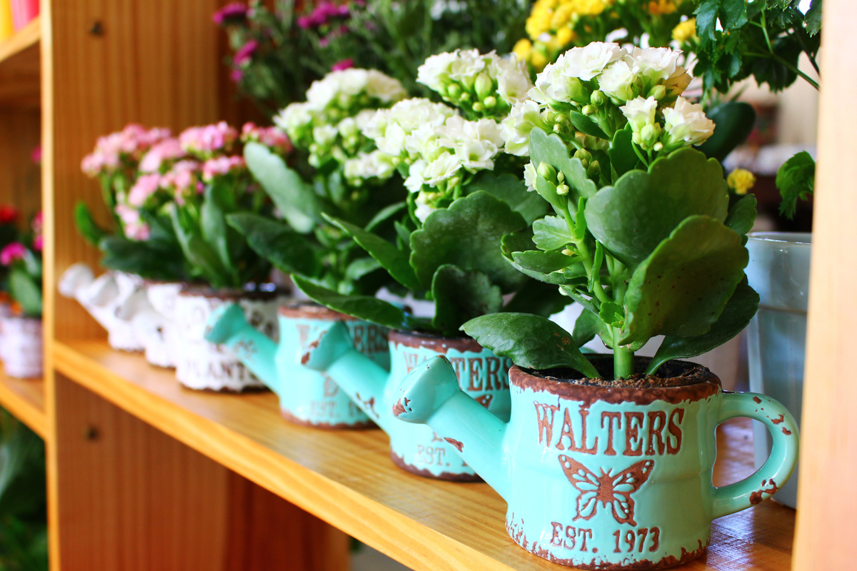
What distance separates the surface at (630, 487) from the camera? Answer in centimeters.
42.9 cm.
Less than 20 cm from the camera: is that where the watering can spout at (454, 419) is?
No.
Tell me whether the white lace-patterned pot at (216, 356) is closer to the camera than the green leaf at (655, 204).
No.
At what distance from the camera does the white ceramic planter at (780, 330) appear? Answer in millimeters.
491 mm.
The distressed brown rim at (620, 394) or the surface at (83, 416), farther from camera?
The surface at (83, 416).
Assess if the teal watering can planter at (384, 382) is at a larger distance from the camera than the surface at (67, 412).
No.
